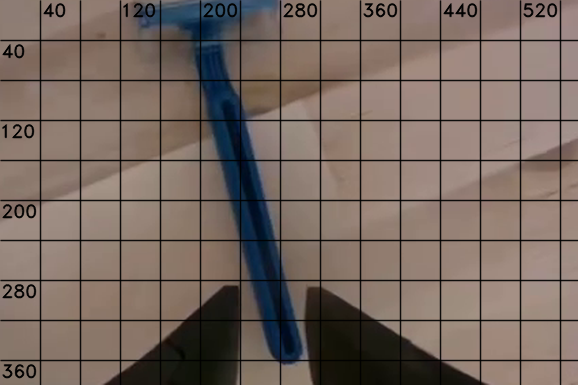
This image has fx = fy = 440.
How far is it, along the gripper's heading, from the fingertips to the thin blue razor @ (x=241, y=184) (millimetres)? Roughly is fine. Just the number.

34

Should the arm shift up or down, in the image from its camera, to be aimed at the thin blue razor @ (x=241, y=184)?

up

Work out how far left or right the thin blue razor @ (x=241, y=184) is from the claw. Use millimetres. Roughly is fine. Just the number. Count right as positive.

-10

